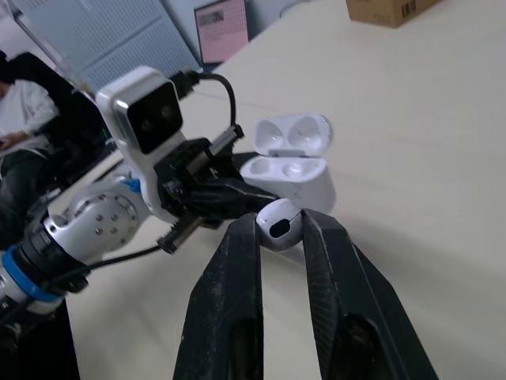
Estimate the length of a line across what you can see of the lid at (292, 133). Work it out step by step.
Real size ≈ 2.1 cm
Endpoints: (292, 115), (294, 156)
Apparent size = √((294 - 292)² + (156 - 115)²) = 41 px
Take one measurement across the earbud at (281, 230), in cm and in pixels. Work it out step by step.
Real size ≈ 1.6 cm
Endpoints: (276, 201), (285, 250)
Apparent size = √((285 - 276)² + (250 - 201)²) = 50 px
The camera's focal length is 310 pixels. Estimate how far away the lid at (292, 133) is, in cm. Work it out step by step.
Distance from the camera = focal length × real size / apparent size = 310 × 2.1 / 41 = 15.9 cm
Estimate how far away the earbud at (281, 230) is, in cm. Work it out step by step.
Distance from the camera = focal length × real size / apparent size = 310 × 1.6 / 50 = 9.9 cm
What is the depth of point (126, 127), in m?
0.192
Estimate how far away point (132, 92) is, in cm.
19.0
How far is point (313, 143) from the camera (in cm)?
14.6
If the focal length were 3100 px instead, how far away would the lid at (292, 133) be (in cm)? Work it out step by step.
Distance from the camera = focal length × real size / apparent size = 3100 × 2.1 / 41 = 158.8 cm
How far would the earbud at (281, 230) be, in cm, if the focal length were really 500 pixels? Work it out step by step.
Distance from the camera = focal length × real size / apparent size = 500 × 1.6 / 50 = 16.0 cm
